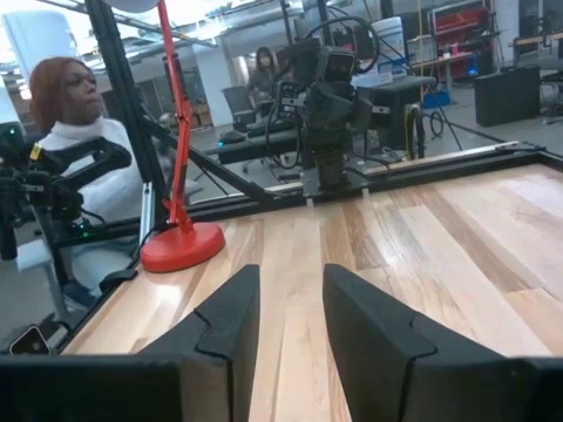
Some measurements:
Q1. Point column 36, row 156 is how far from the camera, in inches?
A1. 29.8 inches.

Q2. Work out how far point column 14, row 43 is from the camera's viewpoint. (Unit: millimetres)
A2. 3246 millimetres.

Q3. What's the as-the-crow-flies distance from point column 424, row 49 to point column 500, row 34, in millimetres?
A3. 871 millimetres.

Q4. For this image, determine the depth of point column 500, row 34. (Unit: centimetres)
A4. 477.6 centimetres.

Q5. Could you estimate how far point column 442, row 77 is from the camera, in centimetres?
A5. 508.6 centimetres.

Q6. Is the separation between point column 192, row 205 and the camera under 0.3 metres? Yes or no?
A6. No.

